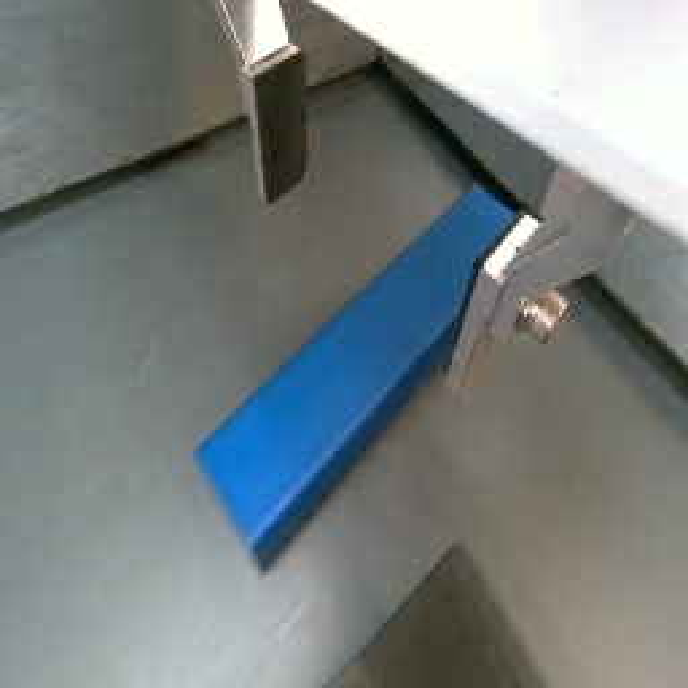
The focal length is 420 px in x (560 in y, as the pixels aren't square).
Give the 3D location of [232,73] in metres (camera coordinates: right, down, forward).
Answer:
(-0.057, -0.114, 0.232)

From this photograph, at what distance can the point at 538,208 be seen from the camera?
197mm

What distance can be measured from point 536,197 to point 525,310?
0.368 feet

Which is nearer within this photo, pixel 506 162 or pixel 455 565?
pixel 455 565

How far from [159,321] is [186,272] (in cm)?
2.3

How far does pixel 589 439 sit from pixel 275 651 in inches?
5.00

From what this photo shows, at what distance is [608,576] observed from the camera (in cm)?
13.7

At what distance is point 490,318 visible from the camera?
0.367 feet

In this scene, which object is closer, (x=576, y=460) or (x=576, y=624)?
(x=576, y=624)

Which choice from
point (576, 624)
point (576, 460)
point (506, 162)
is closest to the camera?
point (576, 624)

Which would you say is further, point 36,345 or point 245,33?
point 36,345

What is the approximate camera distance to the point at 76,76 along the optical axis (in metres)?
0.205

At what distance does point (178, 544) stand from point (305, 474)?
49 mm

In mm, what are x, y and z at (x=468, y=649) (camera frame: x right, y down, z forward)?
(32, 54, 99)

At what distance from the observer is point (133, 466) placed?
15.2cm

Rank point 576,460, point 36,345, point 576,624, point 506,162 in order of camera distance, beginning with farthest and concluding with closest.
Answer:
1. point 506,162
2. point 36,345
3. point 576,460
4. point 576,624

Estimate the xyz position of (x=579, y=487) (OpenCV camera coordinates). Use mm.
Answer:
(88, 38, 150)

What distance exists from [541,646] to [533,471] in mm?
44

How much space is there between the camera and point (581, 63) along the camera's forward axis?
61 mm

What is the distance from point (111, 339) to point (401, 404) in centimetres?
12.3

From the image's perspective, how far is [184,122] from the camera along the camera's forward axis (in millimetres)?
226

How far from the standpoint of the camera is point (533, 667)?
9.4 centimetres

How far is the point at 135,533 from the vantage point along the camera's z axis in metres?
0.141
